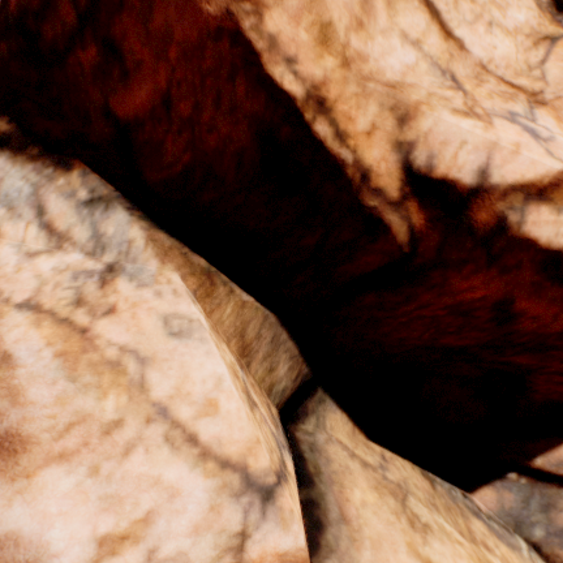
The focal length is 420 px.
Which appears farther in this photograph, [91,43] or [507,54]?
[507,54]

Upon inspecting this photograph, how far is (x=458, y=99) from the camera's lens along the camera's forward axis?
4563 mm

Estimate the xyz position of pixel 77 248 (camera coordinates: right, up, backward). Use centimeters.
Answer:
(-194, 30, -402)

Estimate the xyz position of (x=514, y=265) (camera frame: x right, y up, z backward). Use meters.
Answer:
(2.41, 0.15, -4.33)

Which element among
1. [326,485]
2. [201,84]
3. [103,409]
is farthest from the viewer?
[326,485]

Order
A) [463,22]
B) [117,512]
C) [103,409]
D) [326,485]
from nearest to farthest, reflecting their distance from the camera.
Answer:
[117,512] < [103,409] < [326,485] < [463,22]

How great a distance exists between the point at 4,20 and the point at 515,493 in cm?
800

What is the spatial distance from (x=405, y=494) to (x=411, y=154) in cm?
378

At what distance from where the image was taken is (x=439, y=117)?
13.8ft

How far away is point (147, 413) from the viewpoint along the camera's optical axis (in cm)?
304

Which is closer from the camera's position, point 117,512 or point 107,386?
point 117,512

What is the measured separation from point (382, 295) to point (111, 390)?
10.2ft

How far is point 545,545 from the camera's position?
526cm

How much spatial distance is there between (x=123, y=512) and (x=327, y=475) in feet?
7.93

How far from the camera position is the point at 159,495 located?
273 centimetres

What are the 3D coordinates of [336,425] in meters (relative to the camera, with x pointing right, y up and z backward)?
(0.71, -1.86, -5.24)

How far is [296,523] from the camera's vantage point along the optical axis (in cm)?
283

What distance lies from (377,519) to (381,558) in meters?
0.40

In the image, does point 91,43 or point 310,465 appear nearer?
point 91,43

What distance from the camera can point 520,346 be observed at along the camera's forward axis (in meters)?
4.84

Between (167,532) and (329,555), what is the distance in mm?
1797

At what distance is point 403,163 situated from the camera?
4217 millimetres

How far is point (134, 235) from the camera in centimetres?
409
